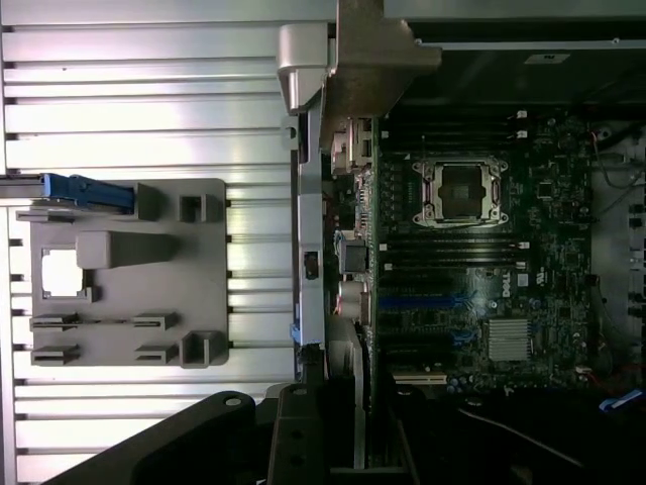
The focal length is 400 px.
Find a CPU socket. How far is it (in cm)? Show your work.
Position in the image: (460, 187)
Endpoints: (422, 192), (500, 192)
Size in the image = 500 − 422 = 78 px
Physical size ≈ 8.3 cm
Distance from the camera = focal length × physical size ÷ size in the image = 400 × 8.3 ÷ 78 = 42.6 cm
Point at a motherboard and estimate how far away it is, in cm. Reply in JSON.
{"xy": [474, 217], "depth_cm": 42.2}
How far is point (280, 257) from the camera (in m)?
0.444
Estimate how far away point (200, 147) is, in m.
0.443
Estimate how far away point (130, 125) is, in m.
0.444
